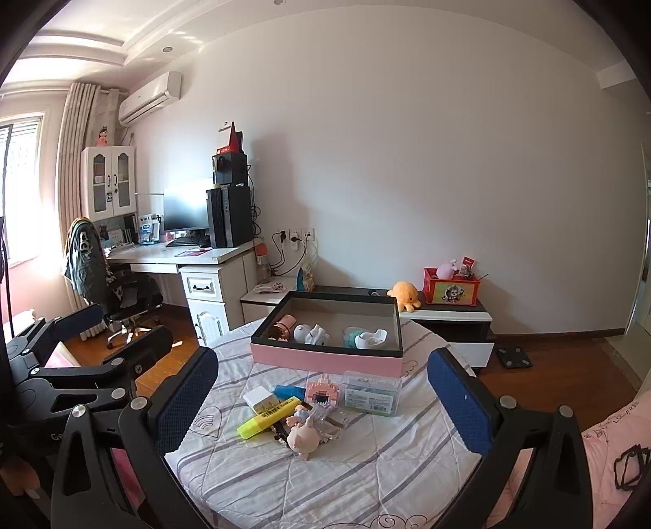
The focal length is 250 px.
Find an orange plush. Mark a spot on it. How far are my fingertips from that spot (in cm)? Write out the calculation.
Where the fingertips would meet: pixel (322, 347), depth ≈ 12.9 cm
Orange plush: pixel (405, 295), depth ≈ 131.4 cm
Forward = object depth - fingertip depth = 131.4 - 12.9 = 118.5 cm
Right of the fingertips ≈ 45.9 cm
Down from the fingertips ≈ 5.5 cm
Total distance = √(forward² + right² + down²) = √(118.5² + 45.9² + 5.5²) = 127.2 cm
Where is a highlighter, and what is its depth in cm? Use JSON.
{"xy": [269, 419], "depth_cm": 30.5}
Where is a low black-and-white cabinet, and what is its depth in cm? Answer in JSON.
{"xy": [448, 318], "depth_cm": 121.6}
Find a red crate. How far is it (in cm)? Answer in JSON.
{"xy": [450, 287], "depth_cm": 132.0}
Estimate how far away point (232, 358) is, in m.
0.47
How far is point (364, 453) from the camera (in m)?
0.27
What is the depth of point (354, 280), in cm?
166.9
